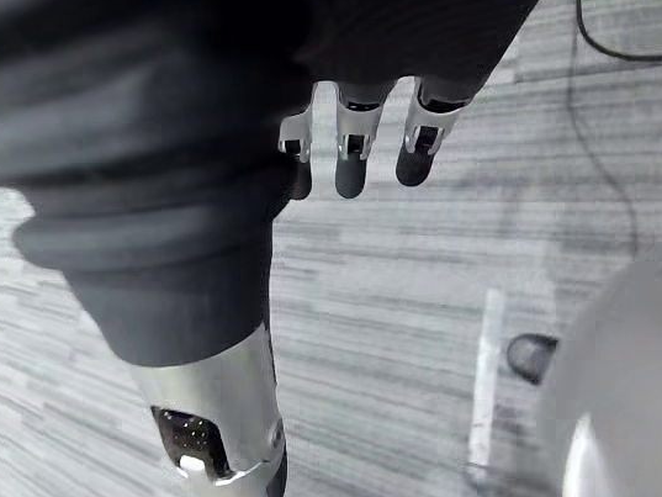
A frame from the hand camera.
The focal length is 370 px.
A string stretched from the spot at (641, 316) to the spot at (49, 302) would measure 1260 mm.
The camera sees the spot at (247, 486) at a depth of 58 mm.
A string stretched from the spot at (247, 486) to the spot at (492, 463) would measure 567 mm.
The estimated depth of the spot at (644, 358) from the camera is 172 mm.
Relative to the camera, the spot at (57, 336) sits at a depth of 968 mm.
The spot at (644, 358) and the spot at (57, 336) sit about 1210 mm from each other.
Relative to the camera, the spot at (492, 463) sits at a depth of 506 mm.
